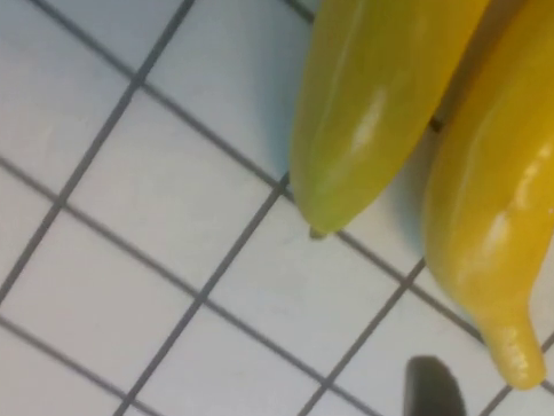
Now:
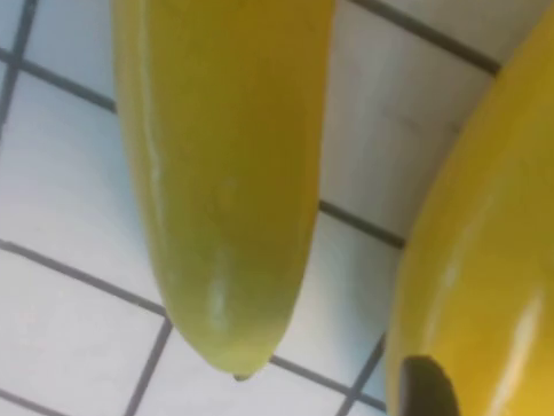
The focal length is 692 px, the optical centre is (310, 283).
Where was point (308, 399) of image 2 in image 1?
[369, 282]
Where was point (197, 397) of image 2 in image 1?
[279, 266]
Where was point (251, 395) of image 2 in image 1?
[324, 272]
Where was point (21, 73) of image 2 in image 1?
out of view
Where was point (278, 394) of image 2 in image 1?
[346, 274]
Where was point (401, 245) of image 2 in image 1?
hidden
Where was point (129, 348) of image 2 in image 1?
[234, 214]
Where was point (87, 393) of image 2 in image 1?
[186, 249]
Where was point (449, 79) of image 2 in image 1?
hidden
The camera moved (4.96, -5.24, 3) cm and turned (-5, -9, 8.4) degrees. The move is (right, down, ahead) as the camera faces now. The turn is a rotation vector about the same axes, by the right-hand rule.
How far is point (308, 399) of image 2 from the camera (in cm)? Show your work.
In image 1: (369, 282)
Lens distortion: small
Corrected for the turn = (369, 282) rotated by (5, 9, -8.4) degrees = (476, 204)
Shift in y = 204 - 399 = -195 px
Pixels from centre = 204 - 283 = -79 px
Depth = (focal length * move down - pixels from centre * move ahead) / shift = (692 * (-5.24) - (-79) * 3) / (-195) = (-3626.08 - (-237)) / (-195) = -3389.08 / (-195) = 17.4 cm
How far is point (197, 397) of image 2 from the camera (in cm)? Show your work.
In image 1: (279, 266)
Lens distortion: small
Corrected for the turn = (279, 266) rotated by (5, 9, -8.4) degrees = (381, 202)
Shift in y = 202 - 397 = -195 px
Pixels from centre = 202 - 283 = -81 px
Depth = (focal length * move down - pixels from centre * move ahead) / shift = (692 * (-5.24) - (-81) * 3) / (-195) = (-3626.08 - (-243)) / (-195) = -3383.08 / (-195) = 17.3 cm
